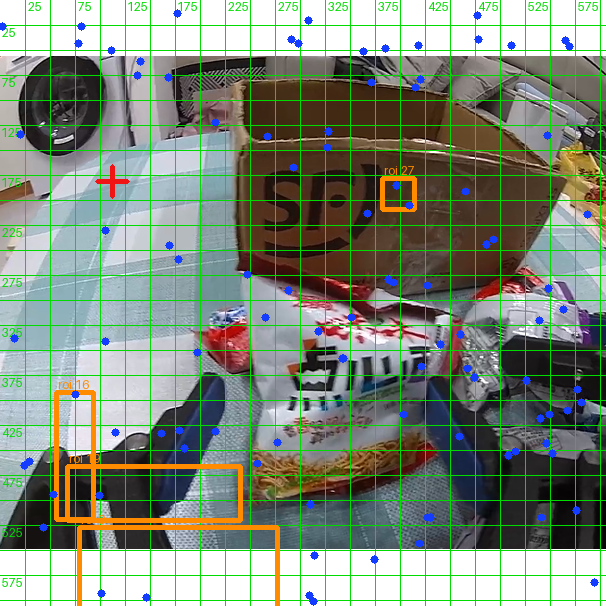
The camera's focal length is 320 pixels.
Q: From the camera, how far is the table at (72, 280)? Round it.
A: Roughly 24 cm.
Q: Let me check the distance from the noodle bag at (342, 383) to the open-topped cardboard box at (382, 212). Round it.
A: Roughly 11 cm.
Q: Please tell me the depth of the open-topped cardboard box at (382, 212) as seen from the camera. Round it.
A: Roughly 18 cm.
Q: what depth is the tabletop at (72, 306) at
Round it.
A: Roughly 22 cm.
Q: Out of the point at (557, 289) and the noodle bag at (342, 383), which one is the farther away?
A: The point at (557, 289).
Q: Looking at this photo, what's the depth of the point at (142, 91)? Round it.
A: Roughly 117 cm.
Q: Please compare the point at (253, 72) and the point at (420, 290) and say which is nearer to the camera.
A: The point at (420, 290).
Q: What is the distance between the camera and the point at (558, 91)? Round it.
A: Roughly 185 cm.
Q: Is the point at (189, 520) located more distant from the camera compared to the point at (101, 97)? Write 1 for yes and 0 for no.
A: 0
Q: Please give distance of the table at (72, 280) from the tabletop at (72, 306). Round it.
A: Roughly 4 cm.
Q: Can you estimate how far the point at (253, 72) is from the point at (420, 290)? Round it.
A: Roughly 230 cm.
